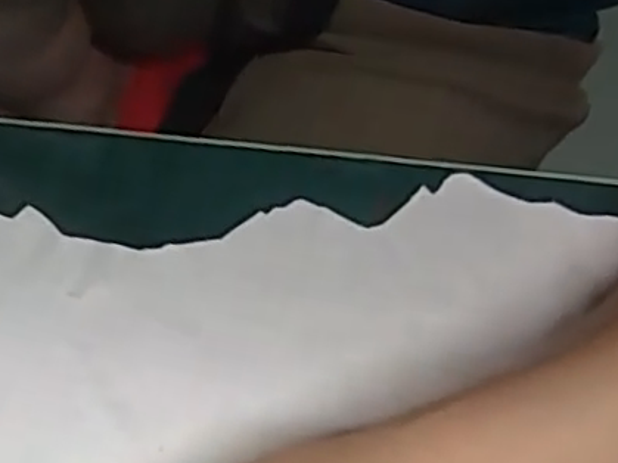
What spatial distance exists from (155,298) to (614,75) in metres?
0.33

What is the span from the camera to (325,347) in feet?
0.85

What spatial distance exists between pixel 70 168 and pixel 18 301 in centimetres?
4.1

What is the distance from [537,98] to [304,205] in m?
0.28

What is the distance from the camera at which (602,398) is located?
0.704 ft

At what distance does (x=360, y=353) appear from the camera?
26.0cm

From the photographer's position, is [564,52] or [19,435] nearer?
[19,435]

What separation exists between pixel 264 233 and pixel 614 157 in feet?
0.95

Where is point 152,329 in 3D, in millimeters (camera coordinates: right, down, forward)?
(-44, 27, 258)

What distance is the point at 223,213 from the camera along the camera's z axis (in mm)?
269

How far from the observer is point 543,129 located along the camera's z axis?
1.690ft

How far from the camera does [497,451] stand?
20.7 cm

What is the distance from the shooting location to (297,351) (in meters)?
0.26

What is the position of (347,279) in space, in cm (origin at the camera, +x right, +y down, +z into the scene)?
(1.1, 1.4, 26.6)

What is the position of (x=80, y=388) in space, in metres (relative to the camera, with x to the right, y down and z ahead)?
(-0.063, 0.044, 0.255)

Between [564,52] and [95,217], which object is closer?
[95,217]

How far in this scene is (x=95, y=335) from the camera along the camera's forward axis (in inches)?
10.15

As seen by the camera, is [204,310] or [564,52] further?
[564,52]

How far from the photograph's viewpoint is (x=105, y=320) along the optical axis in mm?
259

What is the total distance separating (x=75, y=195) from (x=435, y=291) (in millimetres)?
106
